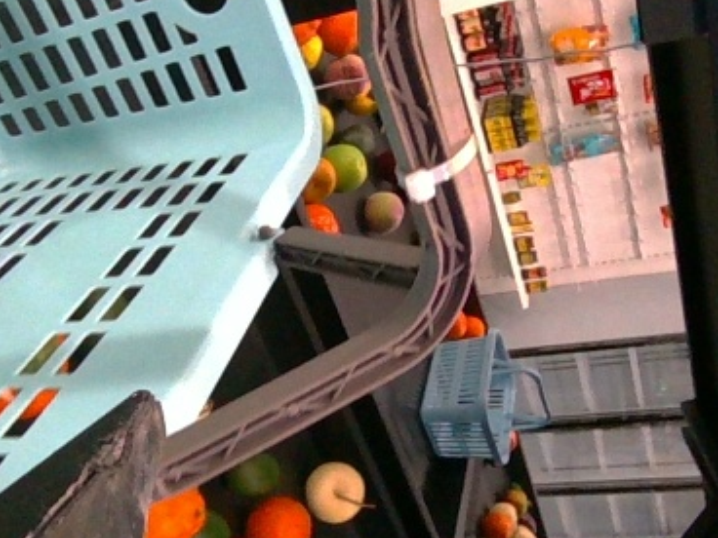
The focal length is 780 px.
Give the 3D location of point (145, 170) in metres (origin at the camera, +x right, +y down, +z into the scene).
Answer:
(-0.112, -0.052, 0.414)

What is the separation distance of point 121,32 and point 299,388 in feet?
0.852

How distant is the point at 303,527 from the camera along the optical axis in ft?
3.153

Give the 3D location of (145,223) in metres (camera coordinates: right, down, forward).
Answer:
(-0.096, -0.021, 0.358)

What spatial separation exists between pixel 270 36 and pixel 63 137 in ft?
0.447

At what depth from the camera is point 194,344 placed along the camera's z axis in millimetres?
269

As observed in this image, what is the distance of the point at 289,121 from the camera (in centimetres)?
41.2

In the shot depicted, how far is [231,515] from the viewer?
92.2cm

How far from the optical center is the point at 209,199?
377 millimetres

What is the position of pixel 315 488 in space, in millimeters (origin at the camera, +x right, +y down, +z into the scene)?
(-60, 305, 1088)

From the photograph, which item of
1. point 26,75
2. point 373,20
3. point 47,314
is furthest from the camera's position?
point 26,75

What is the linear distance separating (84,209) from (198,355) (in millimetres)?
157

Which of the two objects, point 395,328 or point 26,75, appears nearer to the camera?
point 395,328

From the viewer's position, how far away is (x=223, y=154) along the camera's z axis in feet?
1.349

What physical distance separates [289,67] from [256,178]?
6.7cm

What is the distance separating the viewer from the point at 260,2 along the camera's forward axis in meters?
0.383

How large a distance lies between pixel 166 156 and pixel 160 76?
0.042 meters

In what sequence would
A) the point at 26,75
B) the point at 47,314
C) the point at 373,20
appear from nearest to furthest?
the point at 373,20 < the point at 47,314 < the point at 26,75

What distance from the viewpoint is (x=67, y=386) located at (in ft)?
0.858

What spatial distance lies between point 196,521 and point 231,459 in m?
0.533

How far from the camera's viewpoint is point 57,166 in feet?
1.440

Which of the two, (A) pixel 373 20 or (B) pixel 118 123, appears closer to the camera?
(A) pixel 373 20
